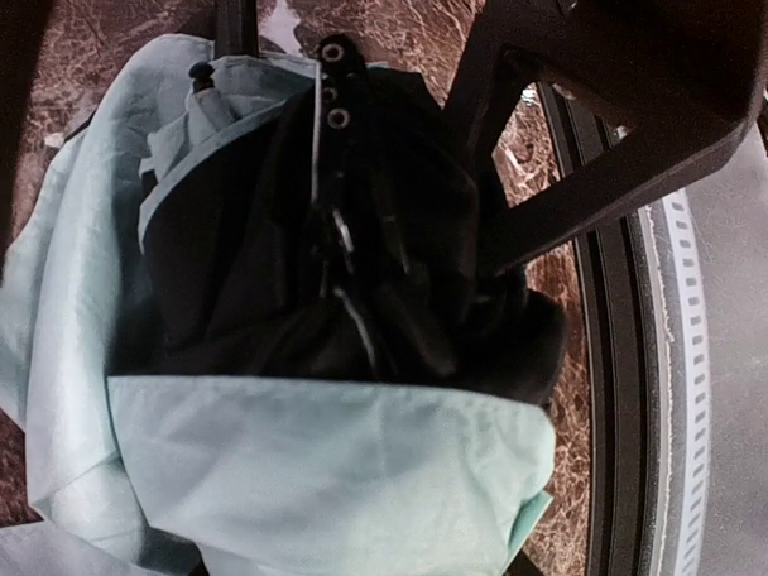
Figure out the distance from the fingertips to the fabric seen at <219, 438>. Round it.
Answer: 0.06 m.
